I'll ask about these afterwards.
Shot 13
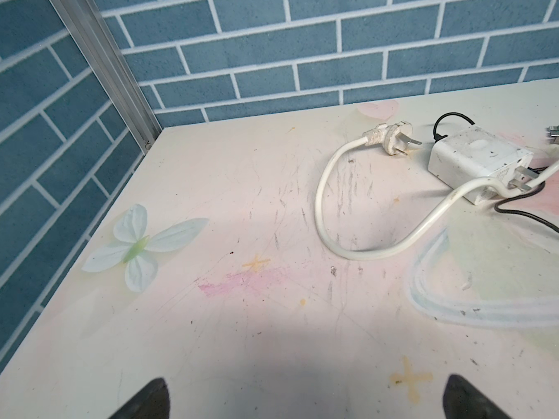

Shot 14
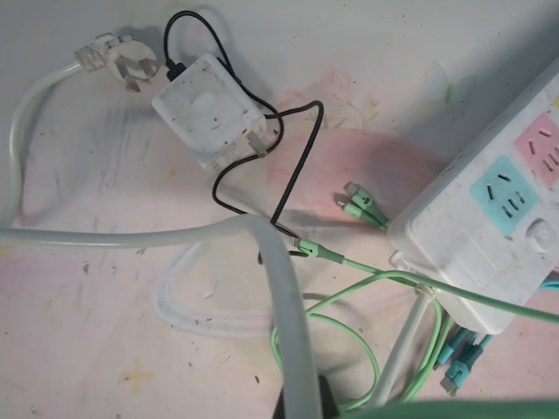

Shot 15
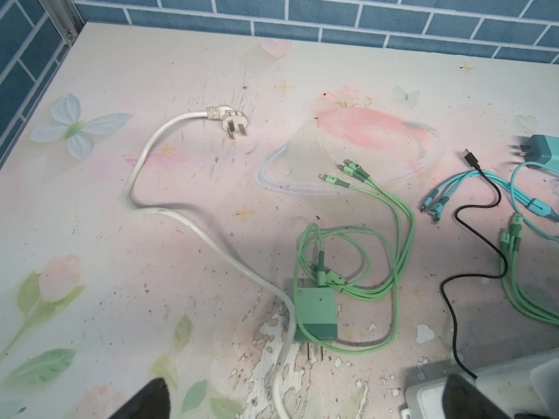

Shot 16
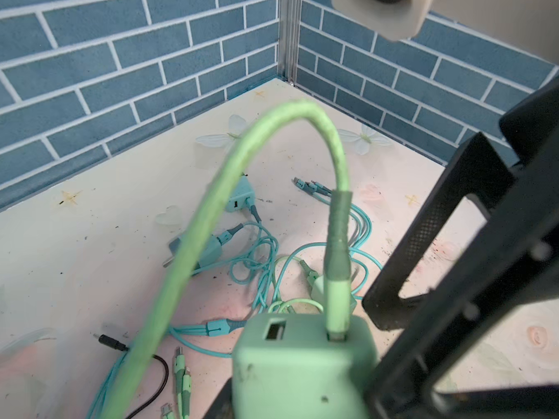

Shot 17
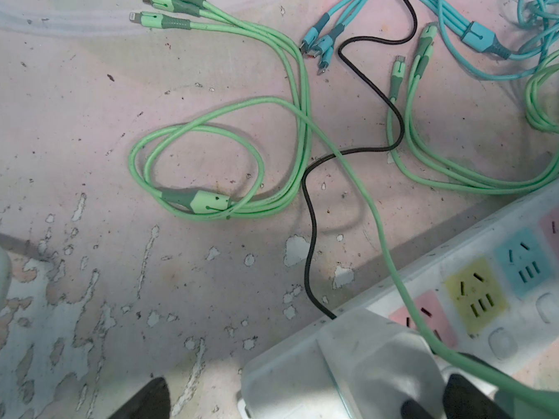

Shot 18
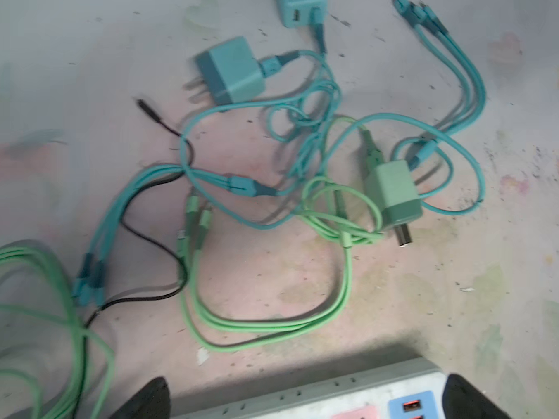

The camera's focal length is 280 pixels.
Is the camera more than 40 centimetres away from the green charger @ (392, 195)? Nope.
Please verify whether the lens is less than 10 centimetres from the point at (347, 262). Nope.
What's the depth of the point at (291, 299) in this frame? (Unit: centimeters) Roughly 22.9 centimetres.
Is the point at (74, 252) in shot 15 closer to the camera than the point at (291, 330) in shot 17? Nope.
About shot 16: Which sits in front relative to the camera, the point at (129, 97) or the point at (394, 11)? The point at (394, 11).
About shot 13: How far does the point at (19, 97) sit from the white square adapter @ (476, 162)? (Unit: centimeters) Roughly 45.2 centimetres.
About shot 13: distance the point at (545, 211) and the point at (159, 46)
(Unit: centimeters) Roughly 48.2 centimetres.
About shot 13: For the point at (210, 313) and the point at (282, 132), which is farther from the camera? The point at (282, 132).
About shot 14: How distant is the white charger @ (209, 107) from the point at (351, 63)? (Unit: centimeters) Roughly 12.0 centimetres.
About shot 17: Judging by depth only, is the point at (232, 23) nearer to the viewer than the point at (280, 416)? Nope.
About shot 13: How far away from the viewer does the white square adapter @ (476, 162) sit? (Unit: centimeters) Roughly 21.8 centimetres.
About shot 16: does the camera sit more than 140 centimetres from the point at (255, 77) Nope.
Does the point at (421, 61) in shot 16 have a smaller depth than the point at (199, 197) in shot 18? Nope.
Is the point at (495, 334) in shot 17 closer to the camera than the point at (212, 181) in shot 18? Yep.
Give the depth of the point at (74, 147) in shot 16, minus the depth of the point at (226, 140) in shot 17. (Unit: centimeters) 24.5 centimetres.
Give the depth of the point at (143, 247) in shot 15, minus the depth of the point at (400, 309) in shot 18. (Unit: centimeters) 9.2 centimetres.
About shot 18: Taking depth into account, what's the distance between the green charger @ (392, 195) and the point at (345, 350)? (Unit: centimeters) Roughly 12.3 centimetres.
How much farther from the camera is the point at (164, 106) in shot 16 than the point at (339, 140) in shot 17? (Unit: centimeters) 31.0 centimetres.
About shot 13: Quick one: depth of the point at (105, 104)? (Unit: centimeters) Roughly 42.5 centimetres.
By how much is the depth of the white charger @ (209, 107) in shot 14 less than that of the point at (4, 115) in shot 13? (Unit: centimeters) 11.1 centimetres.
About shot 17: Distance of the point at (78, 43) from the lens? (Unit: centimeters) Roughly 20.5 centimetres.
